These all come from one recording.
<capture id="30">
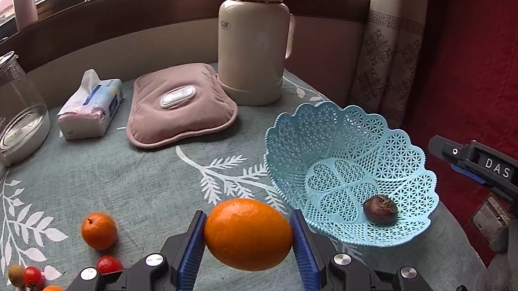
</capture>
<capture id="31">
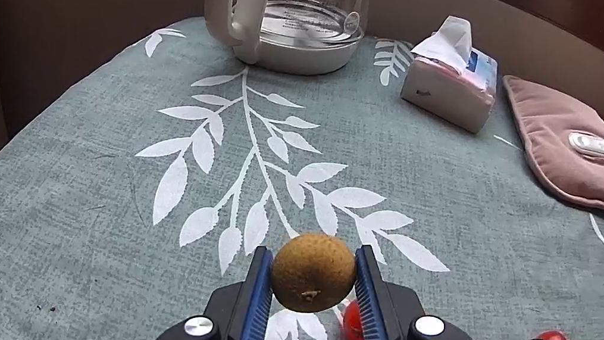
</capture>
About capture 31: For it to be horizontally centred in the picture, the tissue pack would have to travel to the left.
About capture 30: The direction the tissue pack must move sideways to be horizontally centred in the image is right.
